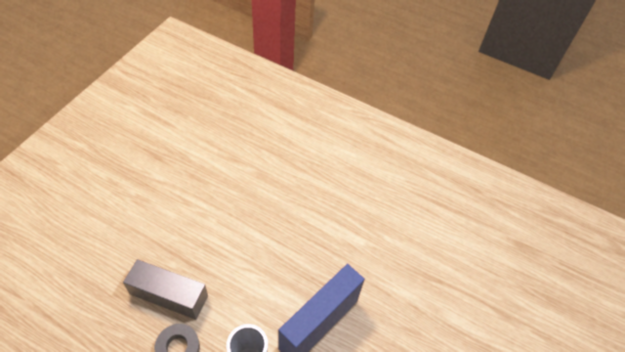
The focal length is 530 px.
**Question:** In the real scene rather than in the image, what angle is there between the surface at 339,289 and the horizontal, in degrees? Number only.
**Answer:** 0

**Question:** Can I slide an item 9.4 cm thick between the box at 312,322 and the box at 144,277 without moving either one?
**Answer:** Yes.

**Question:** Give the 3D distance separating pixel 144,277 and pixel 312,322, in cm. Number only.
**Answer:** 27.4

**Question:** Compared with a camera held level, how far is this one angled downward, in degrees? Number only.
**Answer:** 55

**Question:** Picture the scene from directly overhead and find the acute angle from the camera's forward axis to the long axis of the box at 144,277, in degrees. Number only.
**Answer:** 75

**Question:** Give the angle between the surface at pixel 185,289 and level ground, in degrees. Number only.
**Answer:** 0

